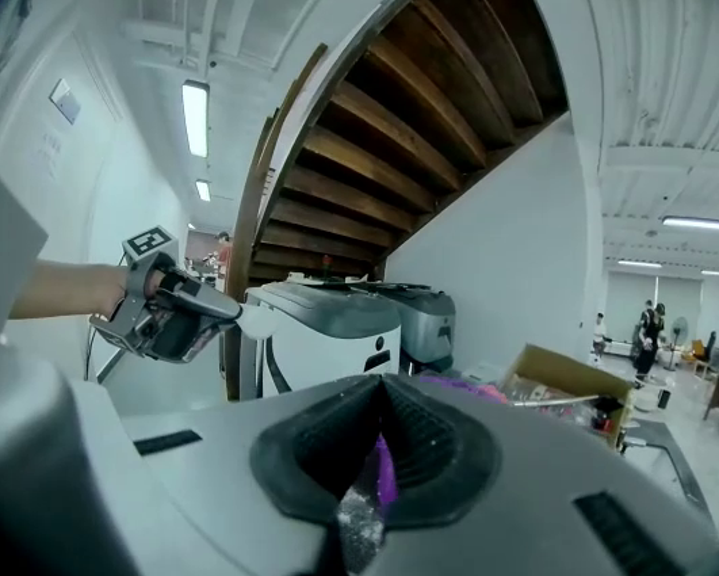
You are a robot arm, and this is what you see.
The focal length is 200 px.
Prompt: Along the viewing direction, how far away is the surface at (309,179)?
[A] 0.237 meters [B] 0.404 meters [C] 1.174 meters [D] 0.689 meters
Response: [C] 1.174 meters

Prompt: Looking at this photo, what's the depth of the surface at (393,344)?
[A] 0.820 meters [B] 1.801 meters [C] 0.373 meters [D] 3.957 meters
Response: [A] 0.820 meters

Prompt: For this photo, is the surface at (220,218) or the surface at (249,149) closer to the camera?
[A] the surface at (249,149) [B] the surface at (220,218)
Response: [A] the surface at (249,149)

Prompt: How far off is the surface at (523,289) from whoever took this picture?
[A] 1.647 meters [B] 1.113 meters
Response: [B] 1.113 meters

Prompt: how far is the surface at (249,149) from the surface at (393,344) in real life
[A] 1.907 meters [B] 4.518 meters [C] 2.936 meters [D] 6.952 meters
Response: [C] 2.936 meters

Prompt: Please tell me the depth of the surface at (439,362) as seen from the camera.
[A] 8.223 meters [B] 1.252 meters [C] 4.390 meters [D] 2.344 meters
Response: [B] 1.252 meters

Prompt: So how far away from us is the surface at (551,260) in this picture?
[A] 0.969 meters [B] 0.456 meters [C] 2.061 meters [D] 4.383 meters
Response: [A] 0.969 meters

